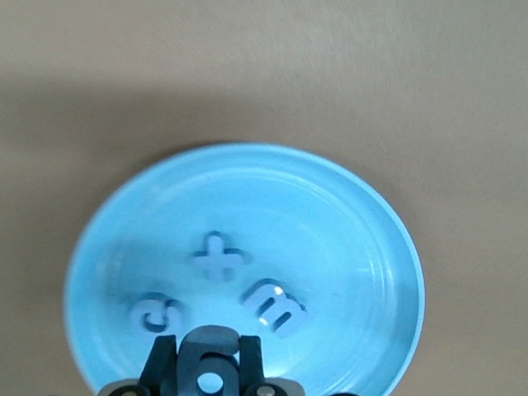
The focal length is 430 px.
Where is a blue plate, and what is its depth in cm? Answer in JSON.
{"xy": [263, 241], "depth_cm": 24.6}
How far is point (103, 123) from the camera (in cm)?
22.9
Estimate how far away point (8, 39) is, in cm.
21.6
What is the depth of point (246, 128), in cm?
23.1
